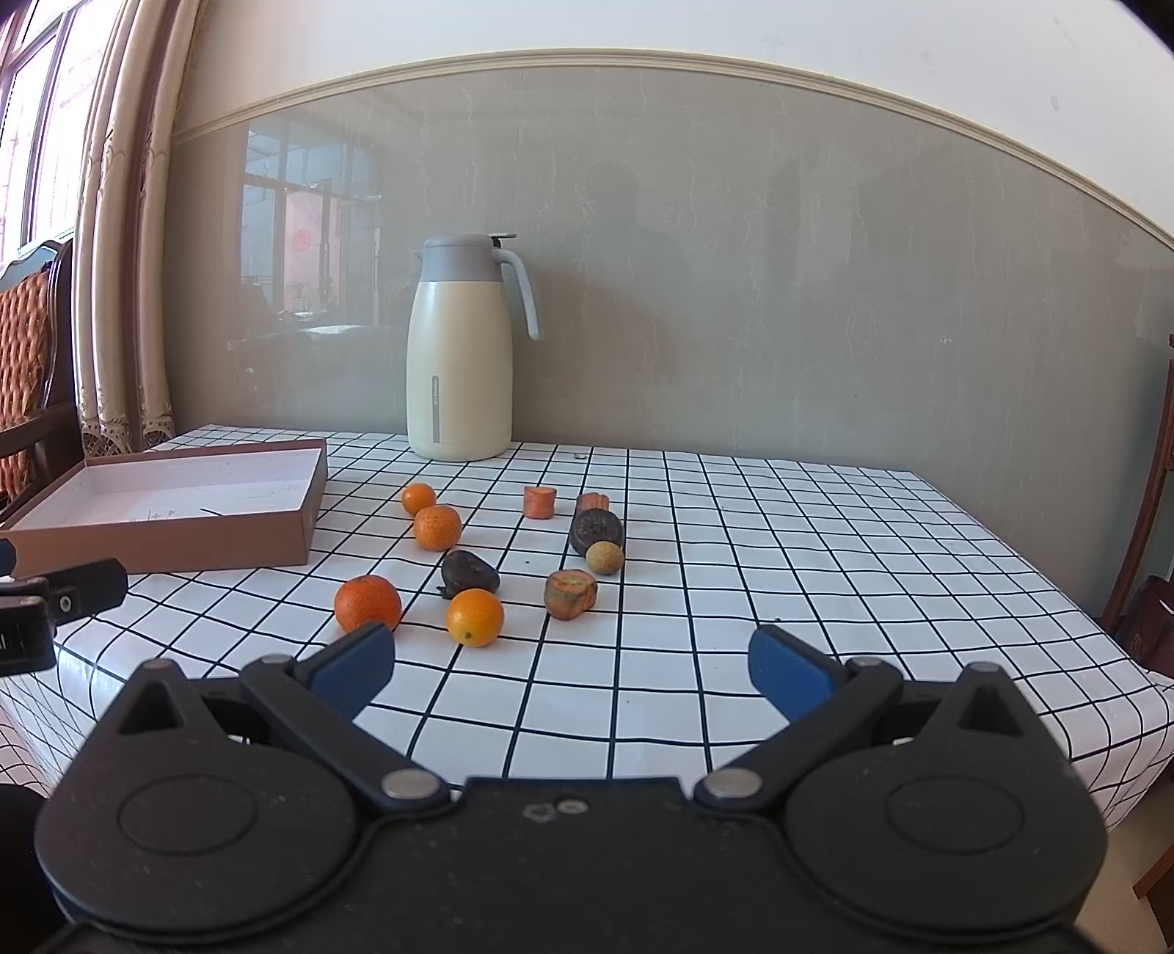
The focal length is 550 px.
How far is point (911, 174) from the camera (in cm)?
57.8
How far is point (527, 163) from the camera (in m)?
0.646
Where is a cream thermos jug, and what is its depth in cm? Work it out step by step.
Position in the image: (461, 349)
Edge pixels: (406, 347), (513, 347)
Apparent span = 513 − 406 = 107 px
True span ≈ 13.0 cm
Depth = focal length × true span / apparent span = 550 × 13.0 / 107 = 66.8 cm
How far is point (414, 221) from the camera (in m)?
0.687
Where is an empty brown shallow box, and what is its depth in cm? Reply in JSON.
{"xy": [184, 547], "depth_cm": 35.8}
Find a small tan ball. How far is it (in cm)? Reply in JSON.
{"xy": [604, 558], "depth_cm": 40.6}
